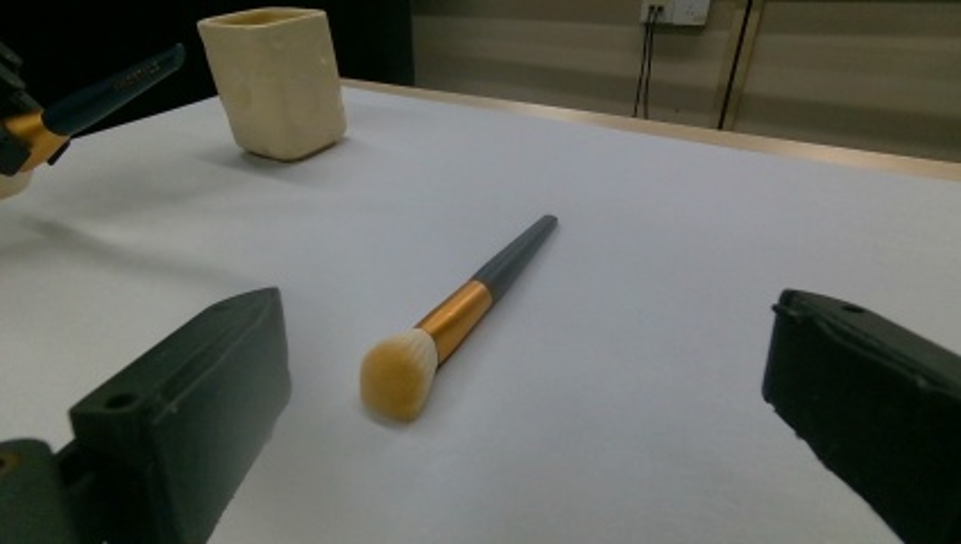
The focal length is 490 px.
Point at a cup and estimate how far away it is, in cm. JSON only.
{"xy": [268, 44], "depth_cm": 36.6}
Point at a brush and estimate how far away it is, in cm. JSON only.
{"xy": [404, 357], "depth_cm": 19.1}
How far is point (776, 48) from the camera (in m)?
1.24
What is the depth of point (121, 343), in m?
0.24
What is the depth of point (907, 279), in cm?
25.3
